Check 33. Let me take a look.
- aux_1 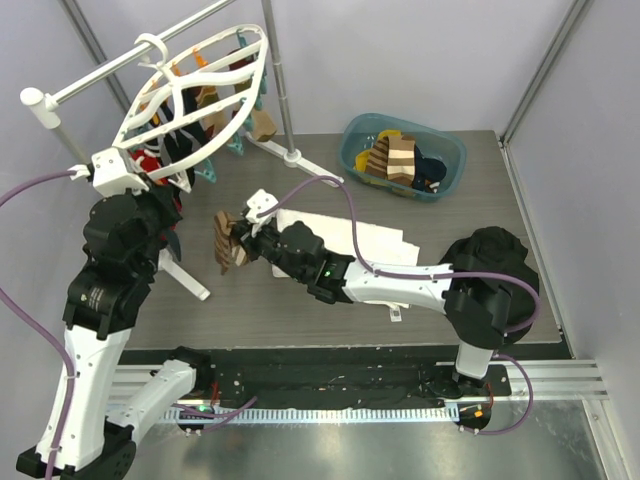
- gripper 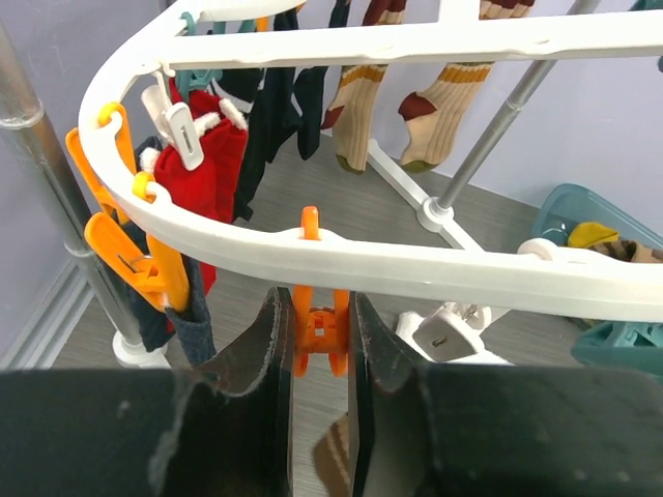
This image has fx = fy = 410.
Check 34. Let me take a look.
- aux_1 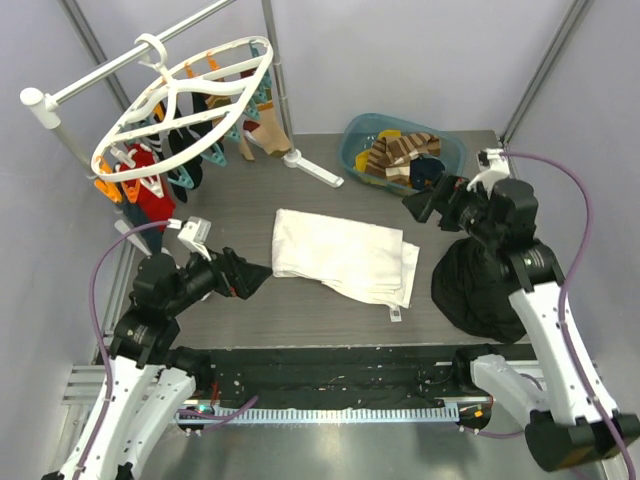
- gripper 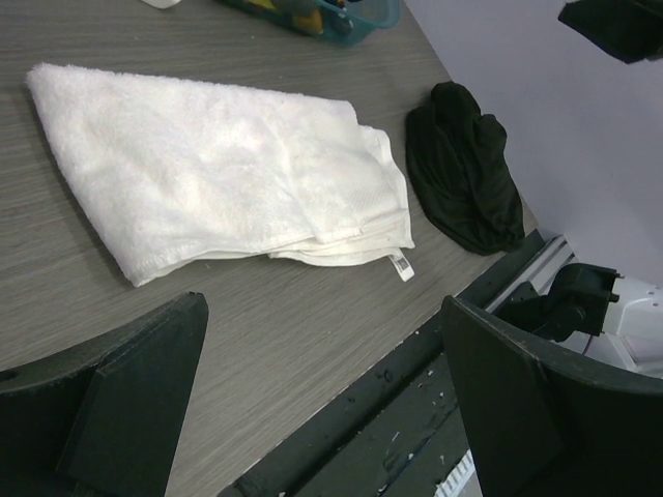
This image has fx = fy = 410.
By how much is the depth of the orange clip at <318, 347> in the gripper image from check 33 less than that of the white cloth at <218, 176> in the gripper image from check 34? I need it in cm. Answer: 25.1 cm
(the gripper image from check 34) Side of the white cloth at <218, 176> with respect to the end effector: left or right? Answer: Left
